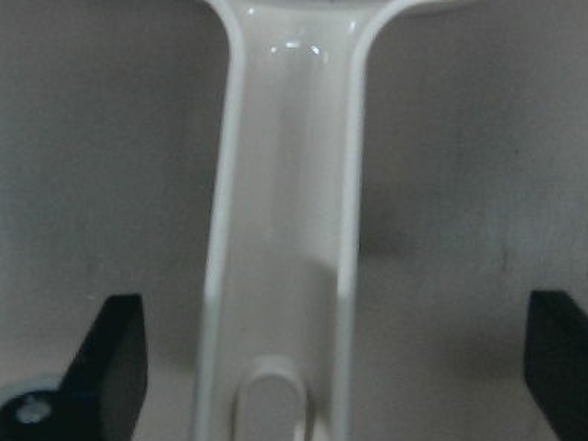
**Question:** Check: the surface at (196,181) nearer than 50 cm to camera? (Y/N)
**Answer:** Y

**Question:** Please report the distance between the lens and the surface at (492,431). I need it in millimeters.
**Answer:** 218 mm

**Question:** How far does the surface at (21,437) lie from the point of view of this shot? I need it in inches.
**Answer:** 3.8 in

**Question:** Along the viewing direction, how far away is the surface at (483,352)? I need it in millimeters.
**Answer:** 218 mm

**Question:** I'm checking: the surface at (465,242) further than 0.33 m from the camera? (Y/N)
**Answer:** N

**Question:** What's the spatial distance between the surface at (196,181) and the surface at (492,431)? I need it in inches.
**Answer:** 4.7 in

